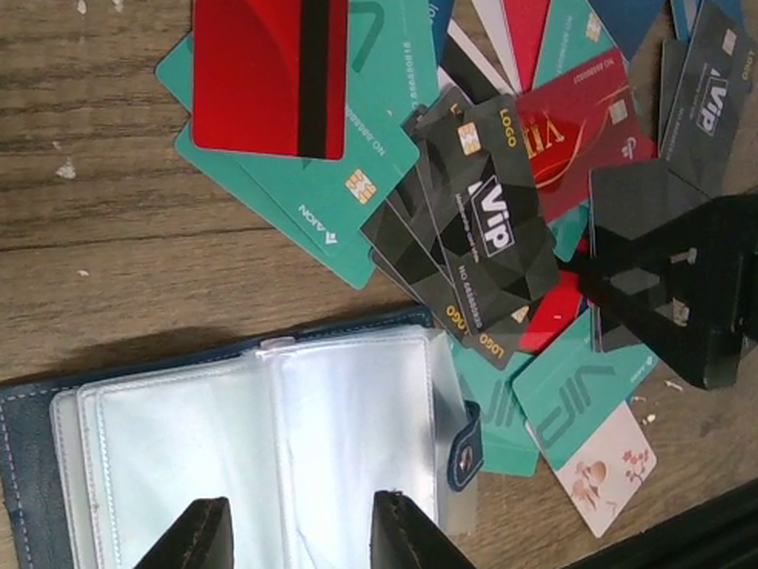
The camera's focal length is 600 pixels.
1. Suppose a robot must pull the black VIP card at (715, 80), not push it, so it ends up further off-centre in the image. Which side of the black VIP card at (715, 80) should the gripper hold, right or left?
Right
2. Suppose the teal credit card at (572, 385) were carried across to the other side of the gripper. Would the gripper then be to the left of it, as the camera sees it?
No
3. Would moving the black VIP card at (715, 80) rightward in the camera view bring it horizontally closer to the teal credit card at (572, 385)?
No
